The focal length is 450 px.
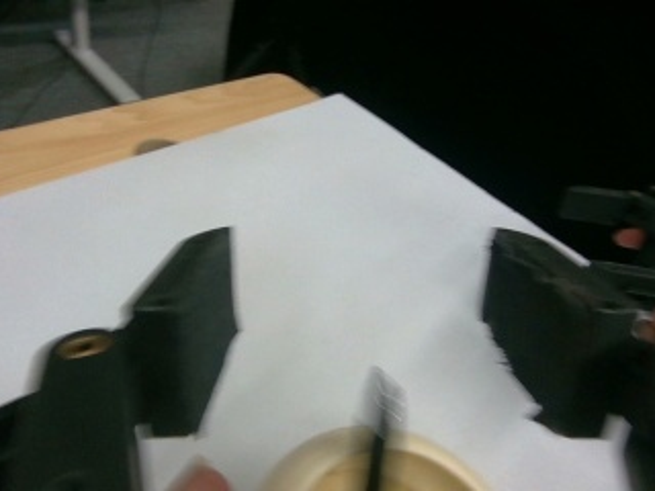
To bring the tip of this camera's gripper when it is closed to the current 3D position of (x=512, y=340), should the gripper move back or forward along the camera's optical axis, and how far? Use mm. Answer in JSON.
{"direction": "back", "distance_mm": 26}

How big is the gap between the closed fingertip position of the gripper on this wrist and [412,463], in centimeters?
8.8

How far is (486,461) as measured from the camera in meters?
0.27

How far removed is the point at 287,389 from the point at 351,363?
0.05 meters

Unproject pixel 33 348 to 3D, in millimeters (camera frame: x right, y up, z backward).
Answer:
(-157, -55, -234)

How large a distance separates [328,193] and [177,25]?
1956mm

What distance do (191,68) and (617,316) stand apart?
75.93 inches

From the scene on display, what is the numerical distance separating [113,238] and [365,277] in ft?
0.60

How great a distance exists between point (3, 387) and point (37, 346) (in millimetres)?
25

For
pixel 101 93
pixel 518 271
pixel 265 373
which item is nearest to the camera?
pixel 518 271

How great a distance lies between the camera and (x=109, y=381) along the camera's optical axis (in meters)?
0.06

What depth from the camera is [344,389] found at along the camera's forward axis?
27.4cm

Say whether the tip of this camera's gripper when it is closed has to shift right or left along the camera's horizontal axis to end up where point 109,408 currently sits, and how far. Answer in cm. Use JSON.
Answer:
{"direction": "left", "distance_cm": 3.5}

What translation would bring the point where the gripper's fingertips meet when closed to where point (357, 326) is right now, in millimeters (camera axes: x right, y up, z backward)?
(13, -49, -198)

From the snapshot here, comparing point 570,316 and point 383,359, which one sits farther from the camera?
point 383,359

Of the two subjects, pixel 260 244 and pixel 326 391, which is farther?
pixel 260 244

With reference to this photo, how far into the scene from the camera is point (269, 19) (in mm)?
1364

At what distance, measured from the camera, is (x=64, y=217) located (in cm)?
29.9

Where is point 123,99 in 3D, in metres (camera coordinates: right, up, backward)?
(-0.666, 0.479, -1.436)

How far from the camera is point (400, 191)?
447 millimetres

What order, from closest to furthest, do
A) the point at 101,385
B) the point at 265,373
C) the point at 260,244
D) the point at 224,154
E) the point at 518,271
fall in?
the point at 101,385 < the point at 518,271 < the point at 265,373 < the point at 260,244 < the point at 224,154

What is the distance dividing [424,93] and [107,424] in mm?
845

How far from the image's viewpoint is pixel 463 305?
1.178ft

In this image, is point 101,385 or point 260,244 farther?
point 260,244

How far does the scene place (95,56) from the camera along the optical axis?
1531 millimetres

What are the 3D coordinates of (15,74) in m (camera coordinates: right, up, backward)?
(-1.000, 0.548, -1.395)

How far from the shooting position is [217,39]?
2009 mm
